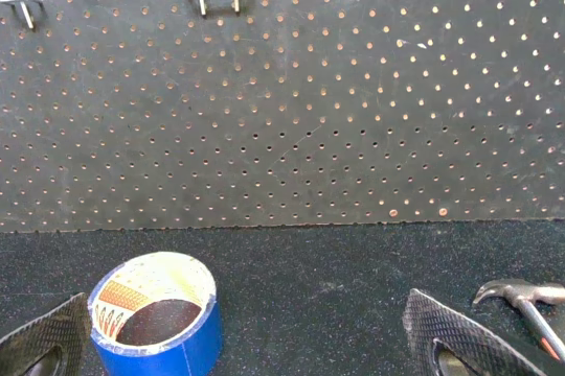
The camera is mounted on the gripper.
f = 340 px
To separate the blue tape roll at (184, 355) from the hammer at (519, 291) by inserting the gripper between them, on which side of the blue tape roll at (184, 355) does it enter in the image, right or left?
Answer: right
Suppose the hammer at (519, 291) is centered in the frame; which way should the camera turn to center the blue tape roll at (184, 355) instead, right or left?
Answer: left
